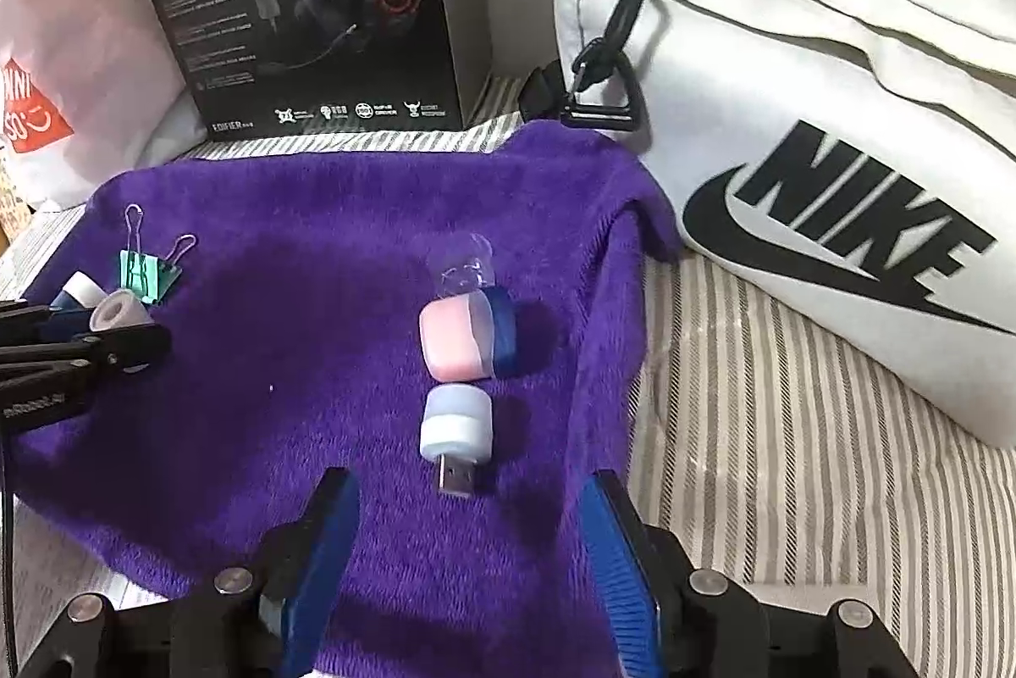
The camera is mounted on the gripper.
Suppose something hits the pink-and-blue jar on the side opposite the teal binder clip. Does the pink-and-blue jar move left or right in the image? left
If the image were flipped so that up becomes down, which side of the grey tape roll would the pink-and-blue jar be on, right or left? right
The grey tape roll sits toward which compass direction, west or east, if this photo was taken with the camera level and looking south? east
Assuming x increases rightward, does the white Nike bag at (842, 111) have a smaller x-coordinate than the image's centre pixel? no
